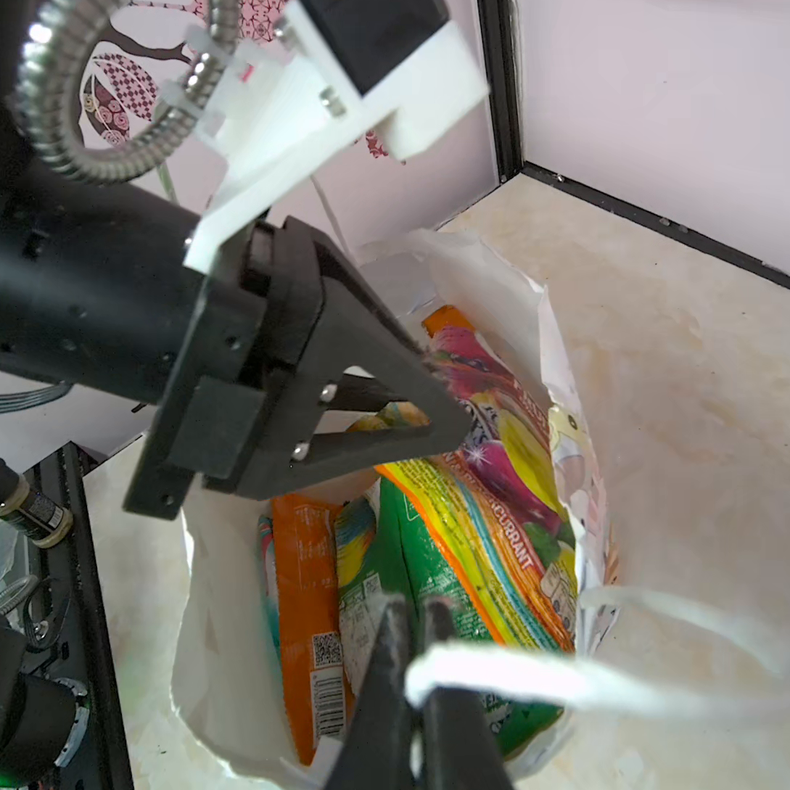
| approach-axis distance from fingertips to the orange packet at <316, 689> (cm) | 8.8 |
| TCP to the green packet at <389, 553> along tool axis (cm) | 12.2 |
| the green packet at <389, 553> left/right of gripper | left |
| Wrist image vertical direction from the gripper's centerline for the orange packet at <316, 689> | down |
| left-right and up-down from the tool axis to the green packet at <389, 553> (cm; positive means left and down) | (+1.7, +11.5) |
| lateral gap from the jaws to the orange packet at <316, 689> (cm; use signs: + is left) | +5.3 |
